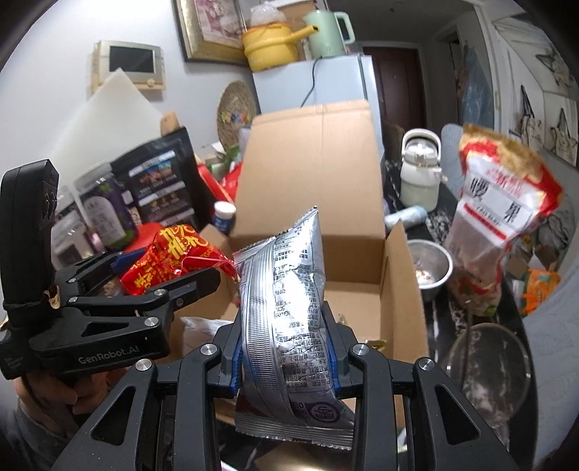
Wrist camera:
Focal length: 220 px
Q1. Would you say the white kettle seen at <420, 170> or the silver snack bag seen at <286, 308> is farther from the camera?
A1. The white kettle.

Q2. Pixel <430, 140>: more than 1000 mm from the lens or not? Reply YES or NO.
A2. NO.

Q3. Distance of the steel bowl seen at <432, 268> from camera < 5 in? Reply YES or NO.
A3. NO.

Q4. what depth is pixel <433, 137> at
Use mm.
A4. ~384 mm.

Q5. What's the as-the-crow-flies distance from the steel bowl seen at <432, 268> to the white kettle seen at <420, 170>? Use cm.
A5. ~23.4 cm.

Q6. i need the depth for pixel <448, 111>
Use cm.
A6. ~191.9 cm.

